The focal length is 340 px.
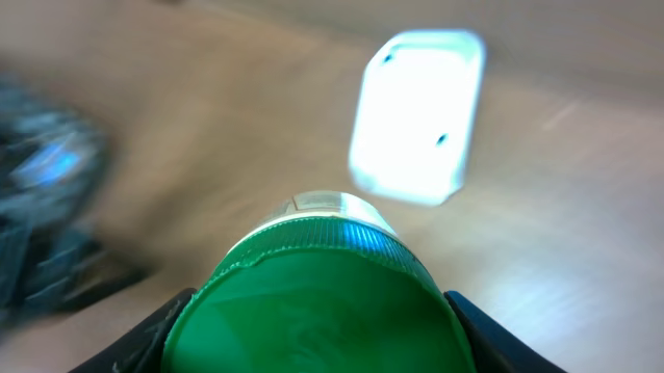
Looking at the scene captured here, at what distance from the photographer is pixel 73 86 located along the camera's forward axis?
24.01 inches

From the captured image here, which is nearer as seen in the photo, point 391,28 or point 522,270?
point 522,270

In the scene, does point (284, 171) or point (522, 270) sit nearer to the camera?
point (522, 270)

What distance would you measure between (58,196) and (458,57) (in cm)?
50.3

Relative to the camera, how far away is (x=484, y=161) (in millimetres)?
330

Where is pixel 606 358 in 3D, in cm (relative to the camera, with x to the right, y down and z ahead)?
(20.3, 12.8, 25.0)

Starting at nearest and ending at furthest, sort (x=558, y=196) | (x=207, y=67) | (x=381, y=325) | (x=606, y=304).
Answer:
(x=381, y=325), (x=606, y=304), (x=558, y=196), (x=207, y=67)

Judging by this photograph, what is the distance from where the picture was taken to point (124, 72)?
1.892ft

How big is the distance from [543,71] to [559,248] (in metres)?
0.177

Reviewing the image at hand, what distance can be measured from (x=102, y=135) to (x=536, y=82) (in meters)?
0.596

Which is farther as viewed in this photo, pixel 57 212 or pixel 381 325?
pixel 57 212

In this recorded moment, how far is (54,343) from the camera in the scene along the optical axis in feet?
1.350

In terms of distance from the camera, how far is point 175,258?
1.316 ft

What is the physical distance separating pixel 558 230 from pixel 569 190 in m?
0.038

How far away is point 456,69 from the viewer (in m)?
0.277

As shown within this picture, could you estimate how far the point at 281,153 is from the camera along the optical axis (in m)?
0.409

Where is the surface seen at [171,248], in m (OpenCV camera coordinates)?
(-0.196, 0.076, 0.408)

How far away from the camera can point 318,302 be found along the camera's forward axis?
0.069 meters

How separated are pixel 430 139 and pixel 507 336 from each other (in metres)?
0.230

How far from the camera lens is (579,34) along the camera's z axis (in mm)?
281

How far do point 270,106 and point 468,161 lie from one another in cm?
25.5

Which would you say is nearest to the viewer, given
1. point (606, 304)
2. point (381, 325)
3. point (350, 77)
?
point (381, 325)

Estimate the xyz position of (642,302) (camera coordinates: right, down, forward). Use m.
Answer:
(0.235, 0.088, 0.255)
